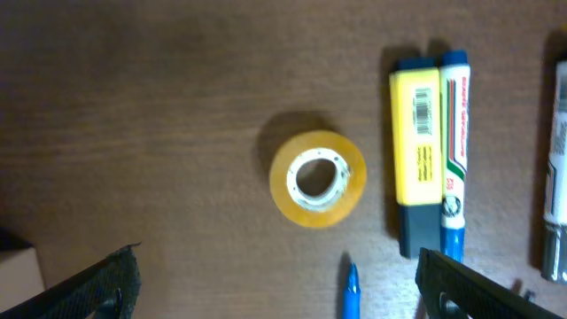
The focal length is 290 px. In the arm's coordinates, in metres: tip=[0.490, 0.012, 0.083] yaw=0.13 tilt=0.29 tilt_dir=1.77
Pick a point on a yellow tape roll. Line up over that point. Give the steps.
Yellow tape roll: at (316, 180)
Going straight down, the gripper lands at: (283, 201)
Error right in the image ≈ 0.020 m
Error up in the image ≈ 0.009 m
Image right, in the arm's axes = (cos(yaw), sin(yaw)) = (cos(0.13), sin(0.13)) = (0.992, 0.130)
Image up, in the arm's axes = (-sin(yaw), cos(yaw)) = (-0.130, 0.992)
Move = error right * image right + error up * image up = 0.020 * (0.992, 0.130) + 0.009 * (-0.130, 0.992) = (0.019, 0.012) m
Goal = tip + move = (0.490, 0.012) + (0.019, 0.012) = (0.509, 0.024) m
Distance to move = sqrt(0.019^2 + 0.012^2) = 0.022 m
Lined up already (within 0.02 m)? 0.022 >= 0.02, so no
